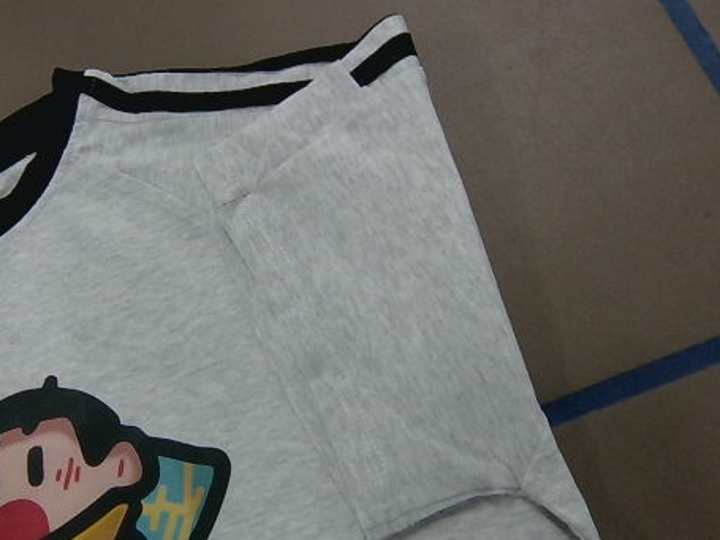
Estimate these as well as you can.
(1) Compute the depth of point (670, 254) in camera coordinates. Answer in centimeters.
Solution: 31.4 centimeters
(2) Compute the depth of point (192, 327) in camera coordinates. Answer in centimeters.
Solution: 35.9 centimeters
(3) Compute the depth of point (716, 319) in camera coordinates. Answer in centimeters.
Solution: 30.3 centimeters
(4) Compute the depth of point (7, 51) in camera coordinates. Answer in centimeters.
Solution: 44.3 centimeters
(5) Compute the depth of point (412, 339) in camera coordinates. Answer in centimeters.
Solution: 32.3 centimeters
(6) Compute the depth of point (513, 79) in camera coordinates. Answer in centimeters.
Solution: 35.3 centimeters
